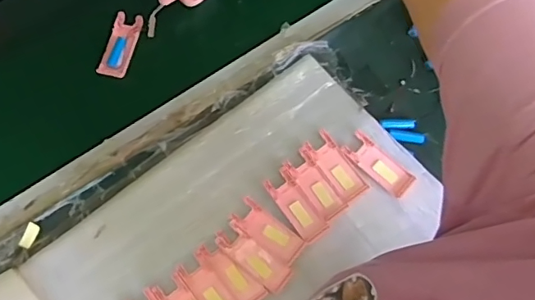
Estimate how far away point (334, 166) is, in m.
0.686
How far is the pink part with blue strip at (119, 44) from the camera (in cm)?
76.1
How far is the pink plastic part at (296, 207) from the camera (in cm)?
67.6
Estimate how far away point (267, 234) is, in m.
0.661
